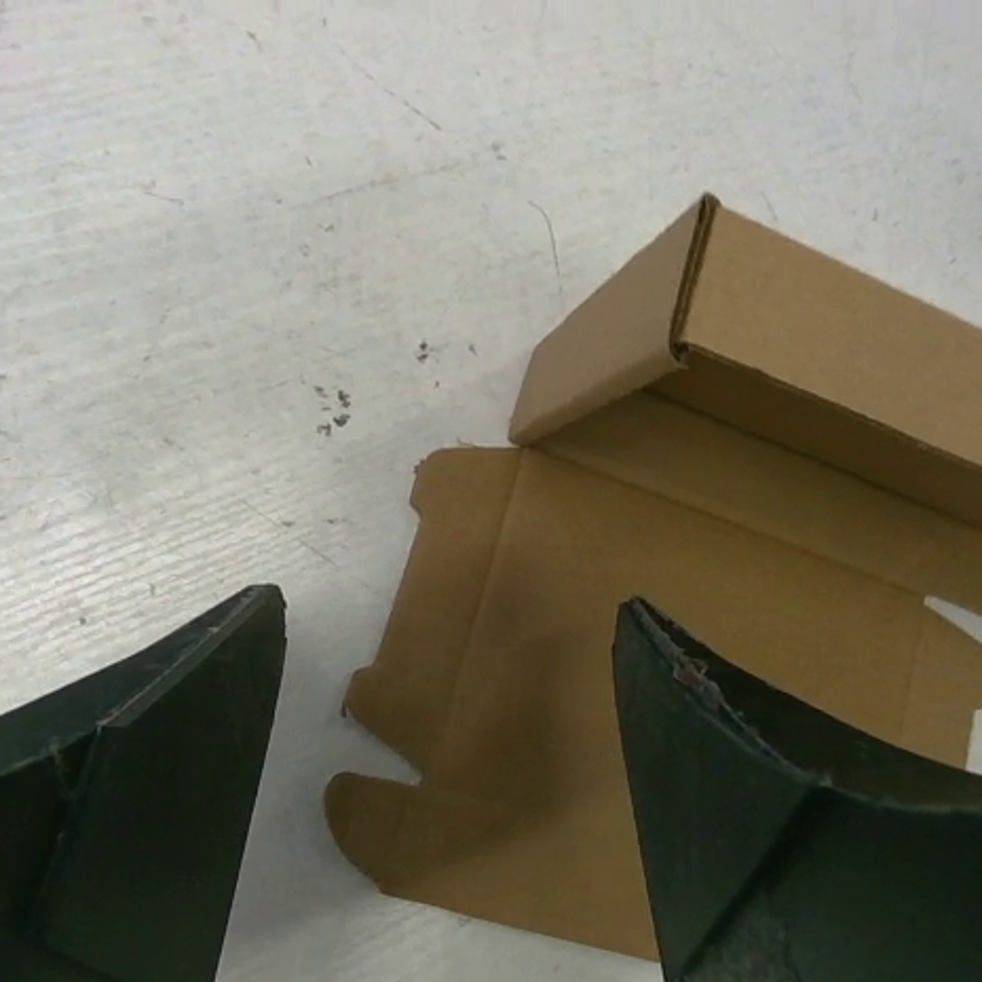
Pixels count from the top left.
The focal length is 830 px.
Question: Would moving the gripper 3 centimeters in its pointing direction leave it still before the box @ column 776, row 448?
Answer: yes

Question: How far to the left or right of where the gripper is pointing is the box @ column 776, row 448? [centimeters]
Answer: right: 8 centimeters

